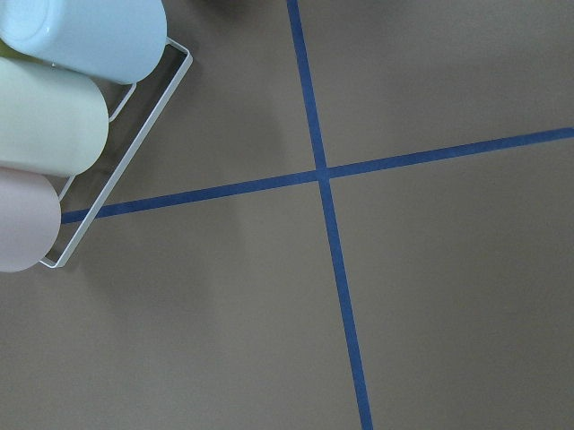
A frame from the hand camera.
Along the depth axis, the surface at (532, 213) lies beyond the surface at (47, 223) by 0.096 m.
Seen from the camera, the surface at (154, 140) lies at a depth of 0.381 m.
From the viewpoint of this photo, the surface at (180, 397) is 0.372 m away.
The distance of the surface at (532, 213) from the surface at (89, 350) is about 0.419 m.
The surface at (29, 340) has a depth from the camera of 0.374 m.
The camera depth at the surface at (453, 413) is 0.371 m.
